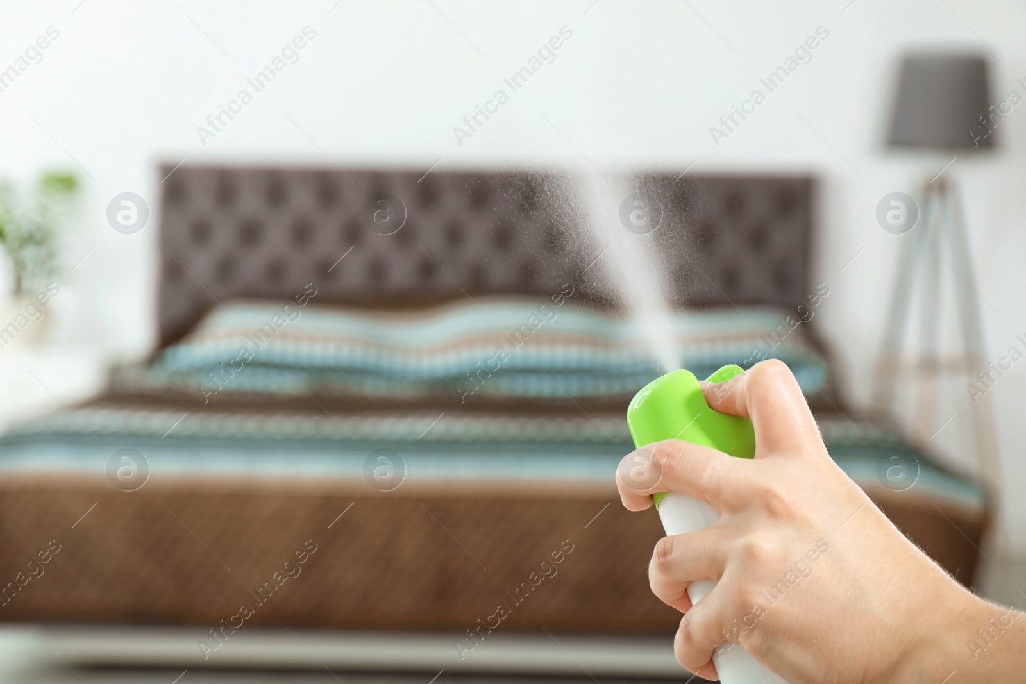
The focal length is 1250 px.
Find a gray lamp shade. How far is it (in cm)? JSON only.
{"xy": [942, 104], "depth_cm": 354.8}
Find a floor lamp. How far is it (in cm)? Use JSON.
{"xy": [940, 242], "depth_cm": 380.2}
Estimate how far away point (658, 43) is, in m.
3.694
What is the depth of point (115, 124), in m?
3.941
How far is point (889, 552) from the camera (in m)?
1.395
